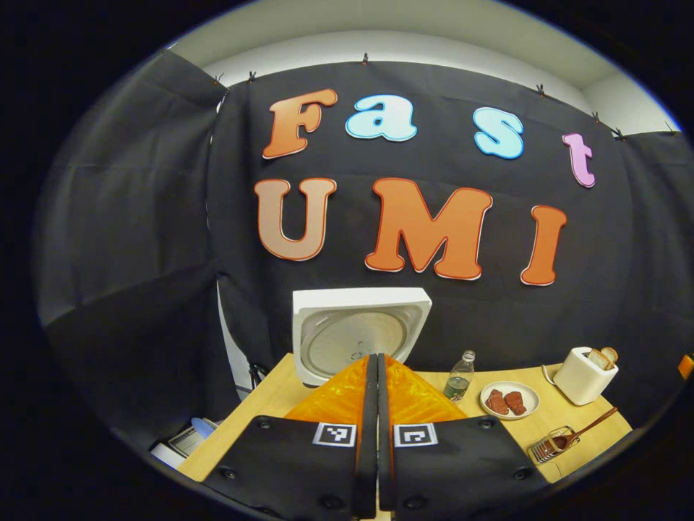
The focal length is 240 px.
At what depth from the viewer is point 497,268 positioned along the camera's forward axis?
62.1 cm

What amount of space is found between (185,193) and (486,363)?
1.365 m

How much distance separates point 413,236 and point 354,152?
36.1 cm

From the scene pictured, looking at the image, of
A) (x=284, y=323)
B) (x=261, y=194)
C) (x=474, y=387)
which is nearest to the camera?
(x=474, y=387)

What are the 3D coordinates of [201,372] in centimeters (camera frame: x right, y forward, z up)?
(-65.3, 74.3, -53.6)

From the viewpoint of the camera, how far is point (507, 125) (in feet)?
1.710

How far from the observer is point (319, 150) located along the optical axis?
2.283 feet

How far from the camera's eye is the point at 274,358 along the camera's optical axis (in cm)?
101.1

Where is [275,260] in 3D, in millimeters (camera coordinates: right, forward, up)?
(-269, 840, 2)

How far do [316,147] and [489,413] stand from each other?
1075 millimetres

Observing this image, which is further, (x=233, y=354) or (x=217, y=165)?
(x=233, y=354)

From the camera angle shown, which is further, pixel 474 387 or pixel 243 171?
pixel 243 171

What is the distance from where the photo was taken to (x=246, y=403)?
0.485 meters

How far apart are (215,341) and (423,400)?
106.4 cm

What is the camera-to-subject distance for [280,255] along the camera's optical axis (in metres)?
0.820

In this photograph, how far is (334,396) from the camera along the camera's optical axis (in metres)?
0.091

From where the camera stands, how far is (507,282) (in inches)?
24.40

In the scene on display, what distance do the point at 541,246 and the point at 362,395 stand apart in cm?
80.9

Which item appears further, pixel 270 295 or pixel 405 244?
pixel 270 295

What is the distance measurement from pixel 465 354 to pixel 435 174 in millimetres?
579

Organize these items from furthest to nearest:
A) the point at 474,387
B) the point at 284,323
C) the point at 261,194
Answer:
1. the point at 284,323
2. the point at 261,194
3. the point at 474,387

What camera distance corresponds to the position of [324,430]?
0.060 meters

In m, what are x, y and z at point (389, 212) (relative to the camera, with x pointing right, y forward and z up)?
(0.124, 0.664, 0.163)
